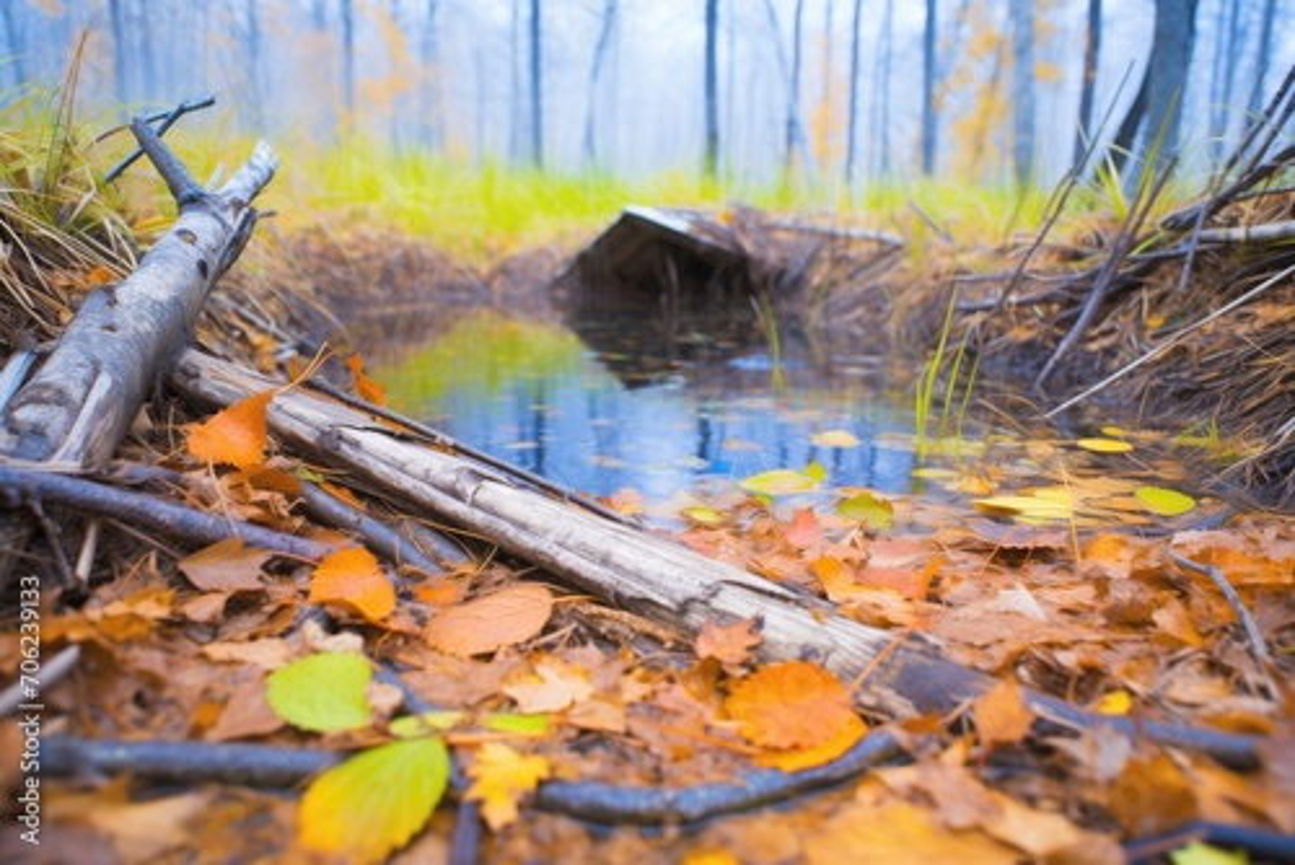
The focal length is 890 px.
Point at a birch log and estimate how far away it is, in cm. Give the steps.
Location: (635, 560)
Endpoints: (169, 381), (1249, 762)
Size in the image = sqrt((1249 - 169)^2 + (762 - 381)^2) = 1145 px
Physical size ≈ 82.6 cm
Distance from the camera = focal length * physical size / size in the image = 890 * 82.6 / 1145 = 64.2 cm
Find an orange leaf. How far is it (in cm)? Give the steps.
Location: (791, 705)
Endpoints: (726, 705), (848, 705)
Size in the image = 848 - 726 = 122 px
Physical size ≈ 6.9 cm
Distance from the camera = focal length * physical size / size in the image = 890 * 6.9 / 122 = 50.3 cm
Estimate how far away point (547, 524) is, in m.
0.671
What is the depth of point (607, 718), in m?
0.502
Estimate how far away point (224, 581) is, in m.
0.572
